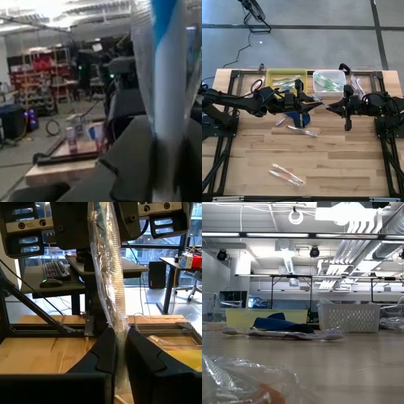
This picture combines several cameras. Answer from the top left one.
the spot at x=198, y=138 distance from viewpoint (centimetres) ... 8.8
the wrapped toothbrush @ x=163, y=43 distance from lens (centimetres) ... 8.2
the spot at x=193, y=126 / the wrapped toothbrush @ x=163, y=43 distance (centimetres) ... 2.7
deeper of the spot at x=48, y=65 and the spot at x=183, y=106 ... spot at x=48, y=65
